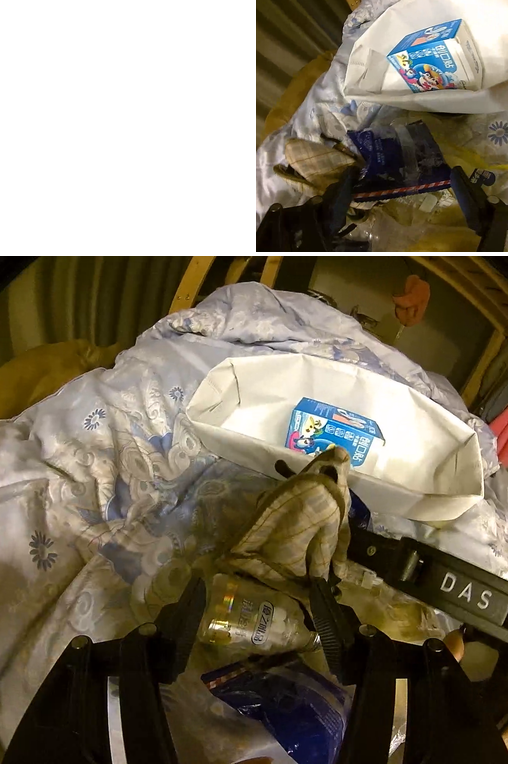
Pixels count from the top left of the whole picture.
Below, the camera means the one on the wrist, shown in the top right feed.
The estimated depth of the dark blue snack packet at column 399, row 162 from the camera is eleven centimetres.
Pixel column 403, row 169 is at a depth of ten centimetres.
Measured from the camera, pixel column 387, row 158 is eleven centimetres away.
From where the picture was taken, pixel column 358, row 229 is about thirteen centimetres away.
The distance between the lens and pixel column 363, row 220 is ten centimetres.
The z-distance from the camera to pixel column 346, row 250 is eleven centimetres.
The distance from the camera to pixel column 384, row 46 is twenty-seven centimetres.
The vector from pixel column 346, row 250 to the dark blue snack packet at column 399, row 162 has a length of ten centimetres.
